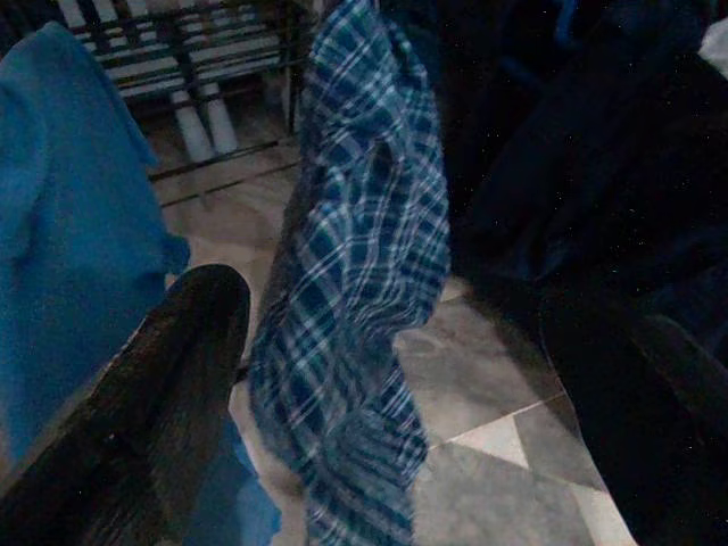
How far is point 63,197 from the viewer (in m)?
0.231

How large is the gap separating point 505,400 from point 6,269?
86.9cm

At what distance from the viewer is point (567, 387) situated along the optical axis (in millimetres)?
92

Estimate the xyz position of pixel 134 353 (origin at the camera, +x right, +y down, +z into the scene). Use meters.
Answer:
(-0.033, 0.011, 0.065)

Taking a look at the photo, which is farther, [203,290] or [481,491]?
[481,491]

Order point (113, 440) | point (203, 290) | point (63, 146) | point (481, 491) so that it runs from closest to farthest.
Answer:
point (113, 440) < point (203, 290) < point (63, 146) < point (481, 491)

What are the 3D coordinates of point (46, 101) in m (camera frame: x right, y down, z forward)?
(-0.157, -0.083, 0.223)

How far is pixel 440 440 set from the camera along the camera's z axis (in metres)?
0.853

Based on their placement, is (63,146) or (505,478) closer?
(63,146)

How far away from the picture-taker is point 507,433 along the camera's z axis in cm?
86.4

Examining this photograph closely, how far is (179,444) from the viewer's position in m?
0.067

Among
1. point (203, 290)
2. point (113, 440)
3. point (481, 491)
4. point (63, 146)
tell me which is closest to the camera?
point (113, 440)

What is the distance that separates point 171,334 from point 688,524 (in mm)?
76

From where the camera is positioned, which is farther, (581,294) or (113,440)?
(581,294)

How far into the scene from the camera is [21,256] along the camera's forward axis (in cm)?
19.8

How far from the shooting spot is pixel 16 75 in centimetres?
21.6

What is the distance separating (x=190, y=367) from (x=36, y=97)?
0.723 ft

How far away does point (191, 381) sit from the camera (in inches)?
2.74

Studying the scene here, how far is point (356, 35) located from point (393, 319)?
6.33 inches

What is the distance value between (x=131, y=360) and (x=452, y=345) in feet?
3.138

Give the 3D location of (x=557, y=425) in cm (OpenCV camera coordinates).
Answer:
(36.0, 29.2, 87.8)

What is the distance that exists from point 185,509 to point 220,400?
0.064ft

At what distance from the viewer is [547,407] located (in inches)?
35.48
